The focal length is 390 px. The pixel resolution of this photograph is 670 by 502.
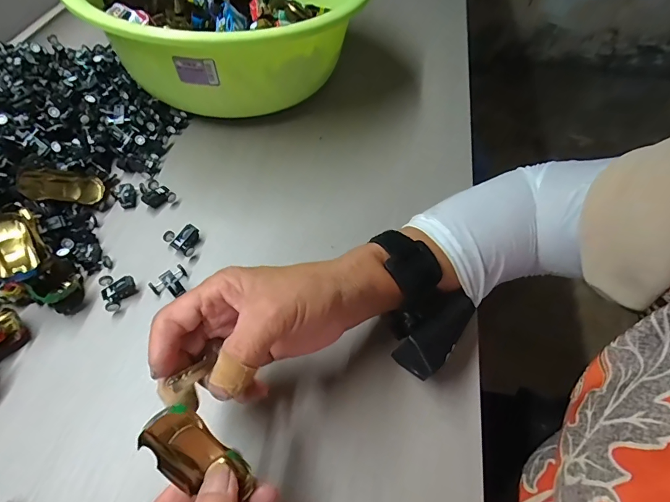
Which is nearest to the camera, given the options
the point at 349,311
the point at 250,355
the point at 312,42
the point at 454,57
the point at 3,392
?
the point at 250,355

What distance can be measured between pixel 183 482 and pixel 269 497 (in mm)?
45

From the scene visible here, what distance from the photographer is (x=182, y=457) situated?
209 mm

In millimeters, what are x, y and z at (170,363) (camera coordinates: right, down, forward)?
(-93, 64, 224)

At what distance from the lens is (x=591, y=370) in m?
0.28

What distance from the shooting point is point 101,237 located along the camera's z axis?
0.37 m

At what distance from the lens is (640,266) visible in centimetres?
23.8

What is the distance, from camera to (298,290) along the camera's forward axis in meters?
0.23

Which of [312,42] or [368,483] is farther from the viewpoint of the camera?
[312,42]

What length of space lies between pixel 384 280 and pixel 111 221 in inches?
11.12

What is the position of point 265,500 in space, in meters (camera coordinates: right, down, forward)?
(-0.037, 0.132, 0.210)

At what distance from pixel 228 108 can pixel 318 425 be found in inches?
13.17

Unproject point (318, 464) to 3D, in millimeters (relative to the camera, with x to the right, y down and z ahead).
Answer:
(-11, 143, 264)

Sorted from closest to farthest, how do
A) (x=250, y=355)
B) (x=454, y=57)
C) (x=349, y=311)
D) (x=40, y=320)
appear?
(x=250, y=355), (x=349, y=311), (x=40, y=320), (x=454, y=57)

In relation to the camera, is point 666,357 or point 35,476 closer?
point 666,357

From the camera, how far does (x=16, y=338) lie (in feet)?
1.01

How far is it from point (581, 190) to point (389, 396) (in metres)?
0.20

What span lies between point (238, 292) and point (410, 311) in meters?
0.12

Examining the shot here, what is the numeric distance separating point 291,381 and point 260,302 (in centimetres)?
10.8

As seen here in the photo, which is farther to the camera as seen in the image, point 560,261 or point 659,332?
point 560,261

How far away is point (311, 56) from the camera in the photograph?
1.385ft

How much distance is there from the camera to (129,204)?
39.1 centimetres

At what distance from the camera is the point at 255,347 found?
21.3cm
